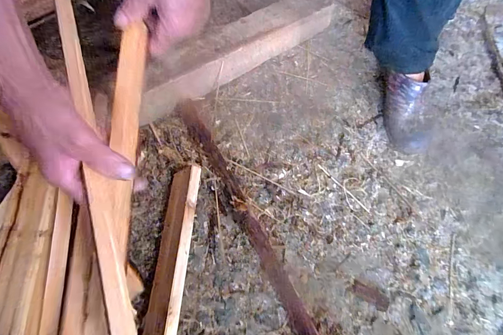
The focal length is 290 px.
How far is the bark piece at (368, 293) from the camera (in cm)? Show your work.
Edges: (353, 282), (389, 305)
Physical size ~ 6.2 cm
Size in pixels = sqrt((389 - 353)**2 + (305 - 282)**2) = 43 px
Distance = focal length * physical size / size in pixels = 290 * 6.2 / 43 = 41.8 cm
